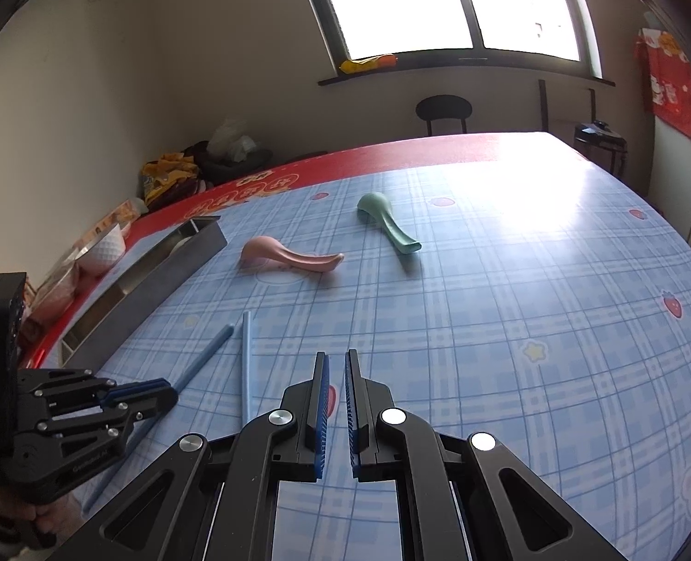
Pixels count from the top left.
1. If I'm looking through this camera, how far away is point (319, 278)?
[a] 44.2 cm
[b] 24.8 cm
b
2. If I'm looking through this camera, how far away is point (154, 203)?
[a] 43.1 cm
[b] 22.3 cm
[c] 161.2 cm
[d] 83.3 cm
d
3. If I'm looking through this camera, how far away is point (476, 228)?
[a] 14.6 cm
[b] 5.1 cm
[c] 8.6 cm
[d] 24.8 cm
d
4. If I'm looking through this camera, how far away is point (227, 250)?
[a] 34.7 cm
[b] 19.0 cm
a
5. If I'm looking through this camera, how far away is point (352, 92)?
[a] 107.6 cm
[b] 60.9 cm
a
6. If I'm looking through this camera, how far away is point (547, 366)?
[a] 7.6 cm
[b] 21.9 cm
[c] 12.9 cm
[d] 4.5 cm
c
